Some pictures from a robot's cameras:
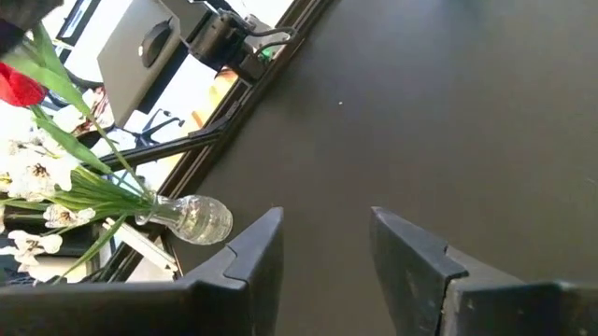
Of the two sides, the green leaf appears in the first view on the left.
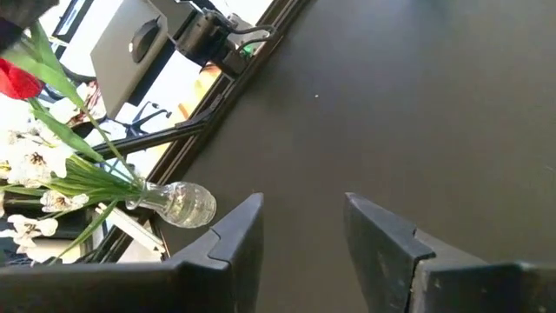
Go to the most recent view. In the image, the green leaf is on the left.
